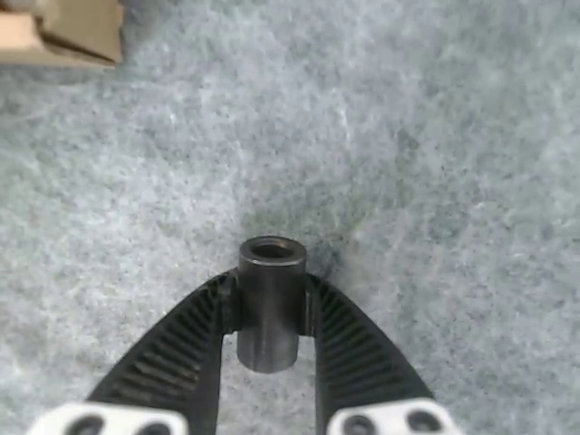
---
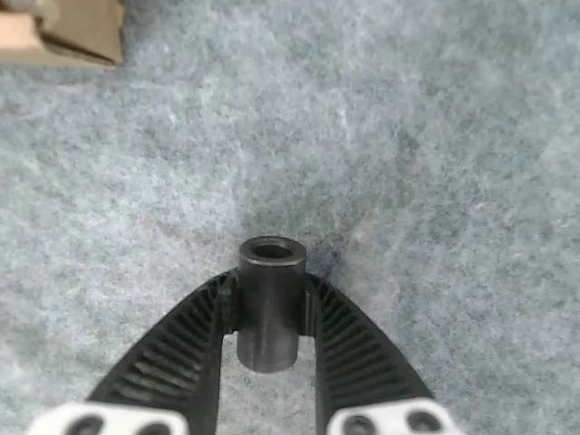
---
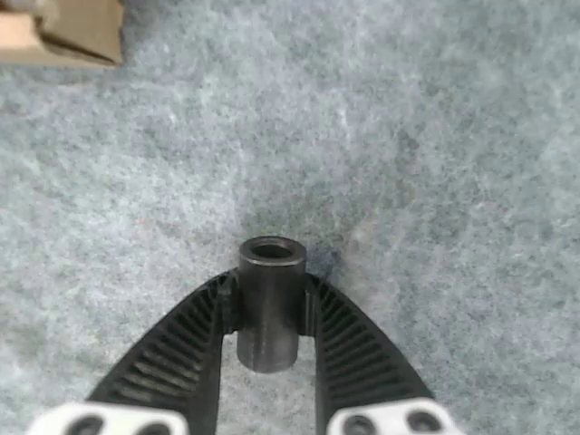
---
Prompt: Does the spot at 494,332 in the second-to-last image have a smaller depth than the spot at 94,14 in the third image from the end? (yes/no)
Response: No.

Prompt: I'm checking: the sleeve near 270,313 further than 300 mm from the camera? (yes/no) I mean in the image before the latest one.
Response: No.

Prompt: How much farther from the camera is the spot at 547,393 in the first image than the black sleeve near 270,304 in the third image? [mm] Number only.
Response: 30

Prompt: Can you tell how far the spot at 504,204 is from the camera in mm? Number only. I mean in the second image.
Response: 125

